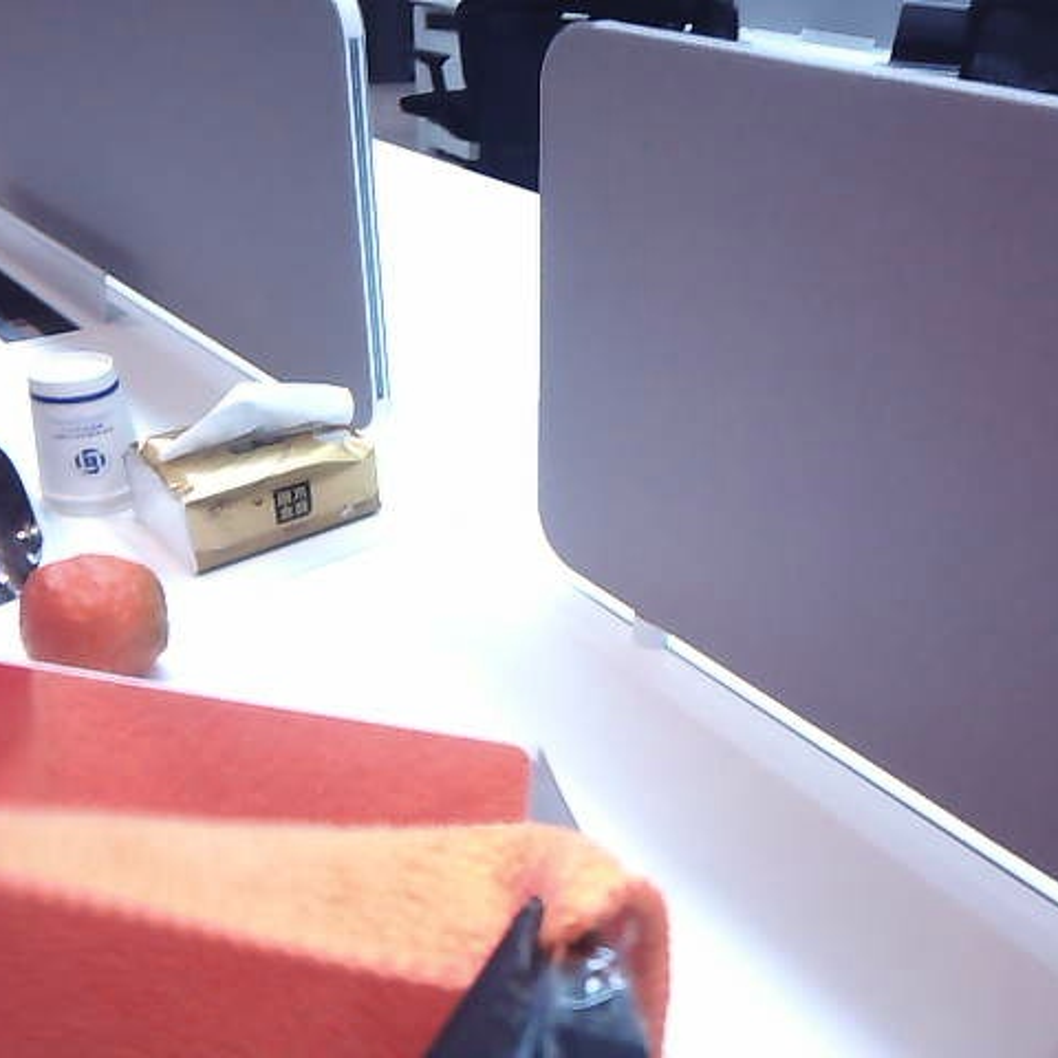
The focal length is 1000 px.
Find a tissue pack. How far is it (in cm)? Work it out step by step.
Pixel: (230, 501)
Edge pixels: (138, 511), (373, 464)
Size in pixels = sqrt((373 - 138)^2 + (511 - 464)^2) = 240 px
Real size: about 15.7 cm
Distance from the camera = focal length * real size / size in pixels = 1000 * 15.7 / 240 = 65.4 cm
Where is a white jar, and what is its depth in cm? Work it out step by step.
Pixel: (78, 397)
Edge pixels: (73, 352), (93, 512)
Size in pixels = sqrt((93 - 73)^2 + (512 - 352)^2) = 161 px
Real size: about 11.1 cm
Distance from the camera = focal length * real size / size in pixels = 1000 * 11.1 / 161 = 68.9 cm
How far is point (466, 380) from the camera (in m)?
0.966
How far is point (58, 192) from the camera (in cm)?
109.3
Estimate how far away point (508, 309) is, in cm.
114.7
